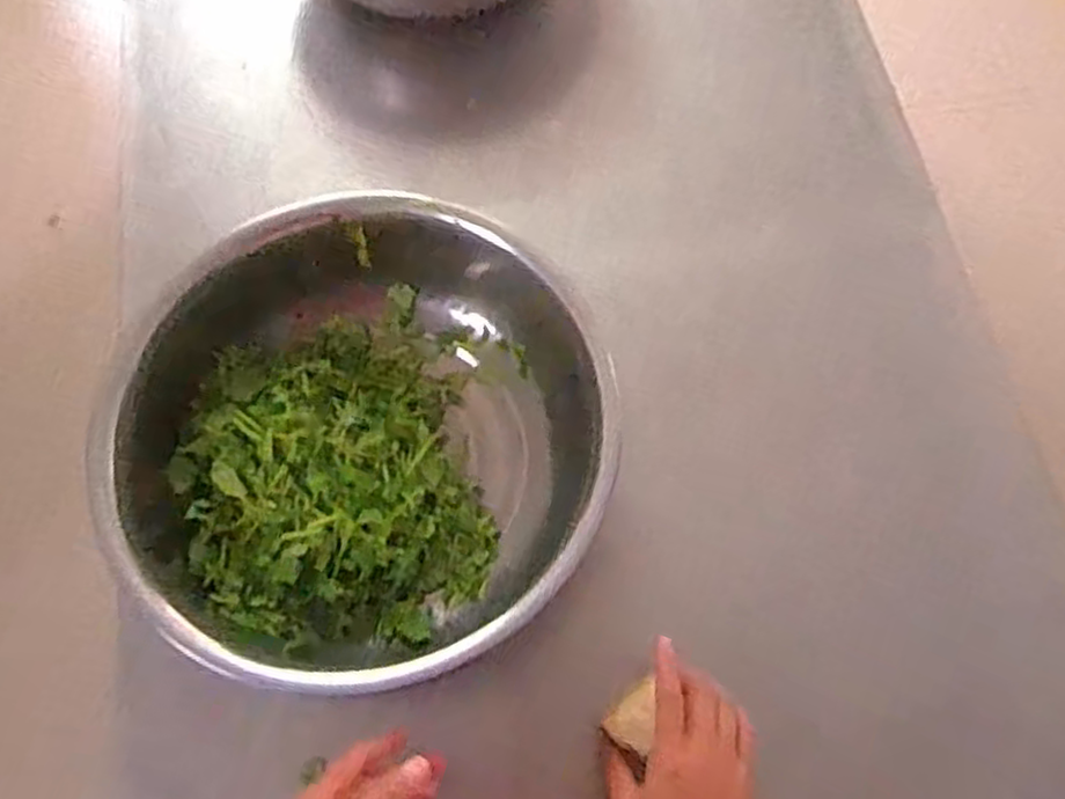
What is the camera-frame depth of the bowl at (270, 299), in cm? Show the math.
Edges: (87, 441), (618, 441)
Real span parallel to the image plane ≈ 42.9 cm
Span in the image = 618 − 87 = 531 px
Focal length ≈ 840 px
Distance = focal length × real span ÷ span in the image = 840 × 42.9 ÷ 531 = 67.9 cm
